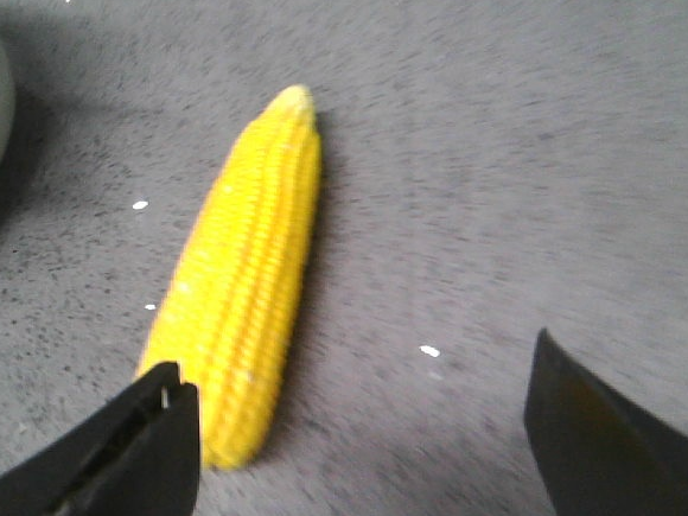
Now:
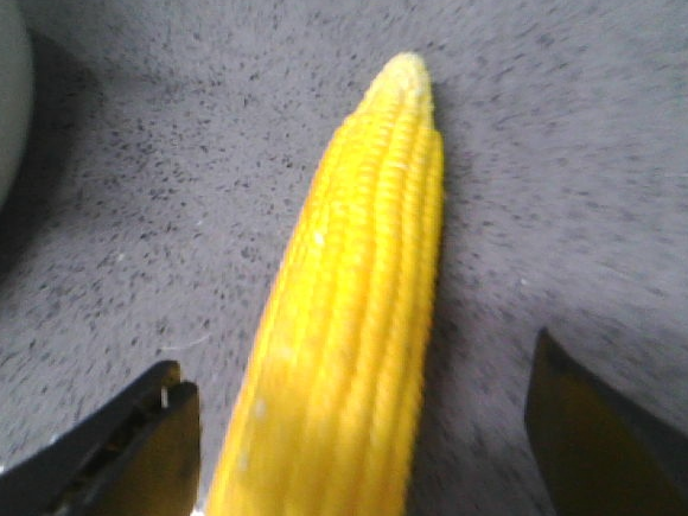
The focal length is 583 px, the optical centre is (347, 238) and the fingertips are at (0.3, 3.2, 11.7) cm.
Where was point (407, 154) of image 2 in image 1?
[291, 140]
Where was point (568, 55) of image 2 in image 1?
[413, 95]
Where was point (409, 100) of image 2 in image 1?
[296, 111]
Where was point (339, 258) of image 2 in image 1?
[233, 210]
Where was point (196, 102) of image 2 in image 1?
[142, 124]
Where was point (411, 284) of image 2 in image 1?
[286, 227]
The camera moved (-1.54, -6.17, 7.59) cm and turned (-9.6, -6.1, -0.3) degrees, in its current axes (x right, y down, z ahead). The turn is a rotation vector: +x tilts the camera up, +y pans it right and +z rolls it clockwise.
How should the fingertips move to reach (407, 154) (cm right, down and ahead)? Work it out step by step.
In image 1: (291, 140)
Lens distortion: small
Without the rotation = (291, 140) rotated by (9.6, 6.1, 0.3) degrees = (353, 36)
Parallax in y = 36 - 154 = -118 px
Pixels from centre = 36 - 238 = -202 px
Depth = (focal length * move down - pixels from centre * move ahead) / parallax = (583 * (-6.17) - (-202) * 7.59) / (-118) = (-3597.11 - (-1533.18)) / (-118) = -2063.93 / (-118) = 17.5 cm
Right of the camera = (x - centre x) * depth / focal length = (407 - 347) * 17.5 / 583 = 1.8 cm
Down from the camera = (y - centre y) * depth / focal length = (154 - 238) * 17.5 / 583 = -2.5 cm
From the fingertips = (right, down, depth) - fingertips = (1.8, -2.5, 17.5) - (0.3, 3.2, 11.7) = (1.5, -5.7, 5.8) cm
Between the fingers? no
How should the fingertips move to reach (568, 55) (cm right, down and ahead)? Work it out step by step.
In image 1: (413, 95)
Lens distortion: small
Without the rotation = (413, 95) rotated by (9.6, 6.1, 0.3) degrees = (484, -17)
Parallax in x = 484 - 568 = -84 px
Pixels from centre = 484 - 347 = 137 px
Depth = (focal length * move right - pixels from centre * move ahead) / parallax = (583 * (-1.54) - 137 * 7.59) / (-84) = (-897.82 - 1039.83) / (-84) = -1937.65 / (-84) = 23.1 cm
Right of the camera = (x - centre x) * depth / focal length = (568 - 347) * 23.1 / 583 = 8.8 cm
Down from the camera = (y - centre y) * depth / focal length = (55 - 238) * 23.1 / 583 = -7.3 cm
From the fingertips = (right, down, depth) - fingertips = (8.8, -7.3, 23.1) - (0.3, 3.2, 11.7) = (8.5, -10.5, 11.4) cm
Between the fingers? no
